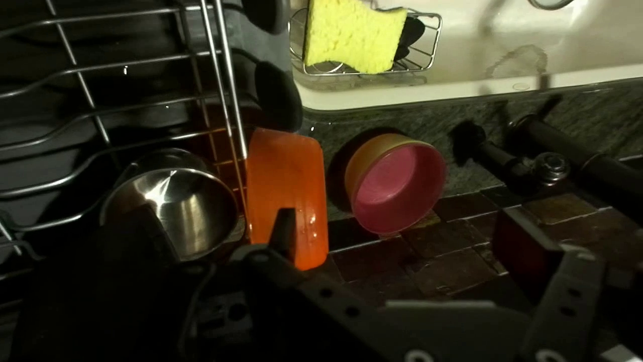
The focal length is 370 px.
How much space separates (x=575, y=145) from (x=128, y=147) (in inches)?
19.20

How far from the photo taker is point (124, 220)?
0.248m

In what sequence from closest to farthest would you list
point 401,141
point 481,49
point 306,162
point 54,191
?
1. point 306,162
2. point 54,191
3. point 401,141
4. point 481,49

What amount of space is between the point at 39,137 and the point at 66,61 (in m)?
0.063

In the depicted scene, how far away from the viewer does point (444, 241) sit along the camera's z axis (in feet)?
1.519

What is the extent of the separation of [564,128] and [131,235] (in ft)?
1.948

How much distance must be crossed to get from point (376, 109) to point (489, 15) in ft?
1.267

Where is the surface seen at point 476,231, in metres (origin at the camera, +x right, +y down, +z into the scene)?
(0.200, 0.065, 0.483)

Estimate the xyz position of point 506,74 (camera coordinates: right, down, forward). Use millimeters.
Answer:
(261, -155, 530)

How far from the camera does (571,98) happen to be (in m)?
0.527

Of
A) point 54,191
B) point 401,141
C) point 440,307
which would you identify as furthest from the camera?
point 401,141

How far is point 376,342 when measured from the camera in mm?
72

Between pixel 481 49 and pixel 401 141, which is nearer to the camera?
pixel 401 141

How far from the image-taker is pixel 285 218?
144 millimetres

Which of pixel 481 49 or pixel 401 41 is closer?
pixel 401 41

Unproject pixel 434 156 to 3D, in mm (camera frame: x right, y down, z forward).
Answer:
(124, -29, 414)

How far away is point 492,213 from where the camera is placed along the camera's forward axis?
0.515 meters

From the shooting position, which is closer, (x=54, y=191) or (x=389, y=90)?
(x=54, y=191)

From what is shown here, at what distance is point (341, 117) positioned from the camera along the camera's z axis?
0.405 metres

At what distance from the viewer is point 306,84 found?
41.5cm

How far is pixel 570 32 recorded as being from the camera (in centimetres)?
71.3

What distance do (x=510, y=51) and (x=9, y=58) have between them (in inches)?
26.24

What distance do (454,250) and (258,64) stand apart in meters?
0.333
